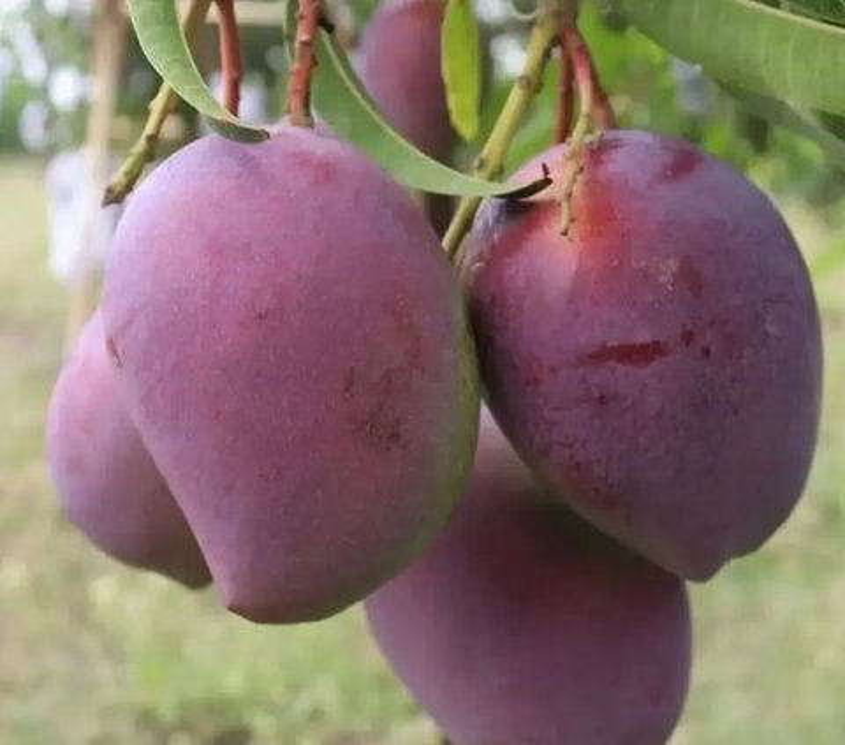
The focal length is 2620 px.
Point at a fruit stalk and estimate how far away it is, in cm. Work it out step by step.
Position in the image: (507, 122)
Edges: (449, 258), (557, 7)
Span in pixels = √((557 - 449)² + (258 - 7)²) = 273 px
Real span ≈ 7.3 cm
Depth = focal length · real span / span in pixels = 2620 · 7.3 / 273 = 70.1 cm
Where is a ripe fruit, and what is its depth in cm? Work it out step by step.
Position in the image: (294, 365)
Edges: (235, 143), (347, 604)
Span in pixels = √((347 - 235)² + (604 - 143)²) = 474 px
Real span ≈ 11.2 cm
Depth = focal length · real span / span in pixels = 2620 · 11.2 / 474 = 61.9 cm
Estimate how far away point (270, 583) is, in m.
0.624
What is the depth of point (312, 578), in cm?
62.1
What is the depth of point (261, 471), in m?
0.614
